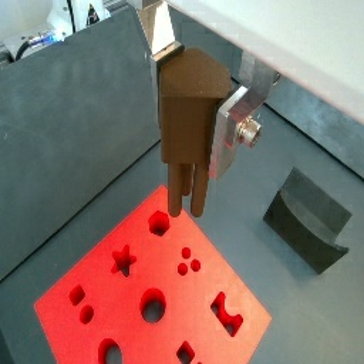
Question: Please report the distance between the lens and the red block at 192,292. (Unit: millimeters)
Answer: 316

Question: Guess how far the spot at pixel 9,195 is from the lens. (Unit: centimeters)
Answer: 35.1

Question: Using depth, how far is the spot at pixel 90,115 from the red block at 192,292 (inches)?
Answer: 11.7

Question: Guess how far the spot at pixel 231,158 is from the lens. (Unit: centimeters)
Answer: 13.8

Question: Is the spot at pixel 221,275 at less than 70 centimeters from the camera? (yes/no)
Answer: yes

